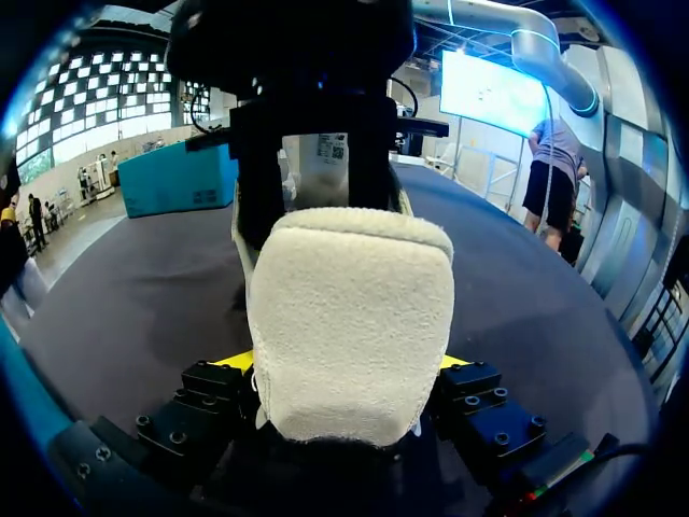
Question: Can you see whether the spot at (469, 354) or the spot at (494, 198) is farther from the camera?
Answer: The spot at (494, 198)

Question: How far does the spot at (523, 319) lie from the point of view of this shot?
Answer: 0.171 metres

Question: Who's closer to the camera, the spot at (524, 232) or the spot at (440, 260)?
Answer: The spot at (440, 260)

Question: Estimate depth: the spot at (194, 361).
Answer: 0.126 metres

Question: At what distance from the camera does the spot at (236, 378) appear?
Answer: 0.064 metres

